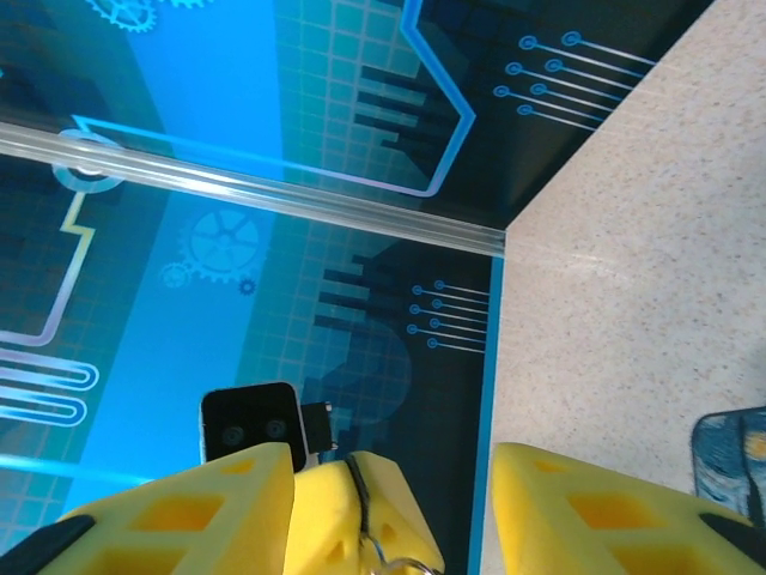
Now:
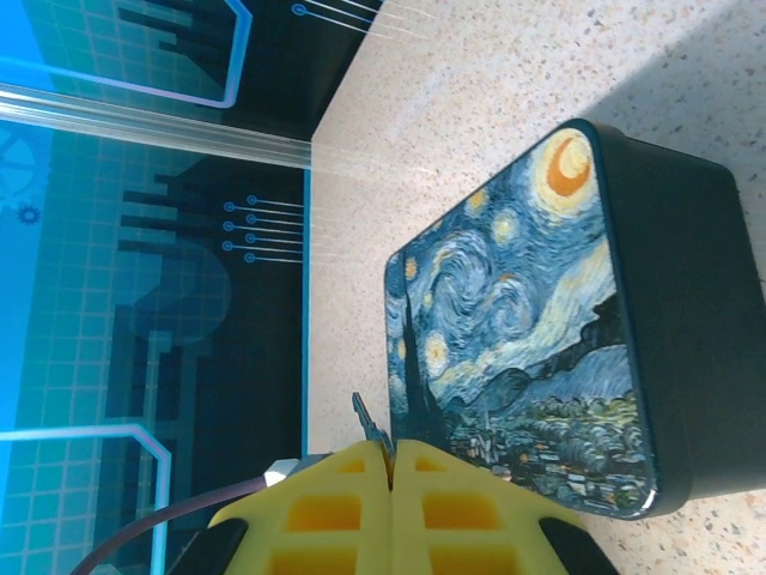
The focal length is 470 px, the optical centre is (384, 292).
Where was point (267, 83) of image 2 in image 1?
[473, 175]
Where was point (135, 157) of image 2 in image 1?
[338, 239]
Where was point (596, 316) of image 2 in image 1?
out of view
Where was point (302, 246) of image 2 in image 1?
[485, 335]
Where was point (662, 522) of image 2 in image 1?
out of view
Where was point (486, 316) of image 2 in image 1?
out of view
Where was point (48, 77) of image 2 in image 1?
[281, 169]
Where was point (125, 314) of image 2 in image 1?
[312, 387]
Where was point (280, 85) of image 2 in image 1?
[486, 178]
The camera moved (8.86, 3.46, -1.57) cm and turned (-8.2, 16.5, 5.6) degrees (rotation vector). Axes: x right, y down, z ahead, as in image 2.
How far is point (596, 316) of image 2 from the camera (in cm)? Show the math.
Same point in image 1: out of view, so can't triangulate
Depth by eye: about 14.4 cm
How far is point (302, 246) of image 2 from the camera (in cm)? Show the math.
Same point in image 1: (485, 335)
Lens distortion: small
Corrected for the turn = (485, 335) rotated by (8.2, -16.5, -5.6) degrees = (348, 264)
Shift in x = 348 - 302 = 46 px
Pixels from centre = 348 - 384 = -36 px
Depth = (focal length * move right - pixels from centre * move ahead) / shift = (470 * 8.86 - (-36) * (-1.57)) / 46 = (4164.2 - 56.52) / 46 = 4107.68 / 46 = 89.3 cm
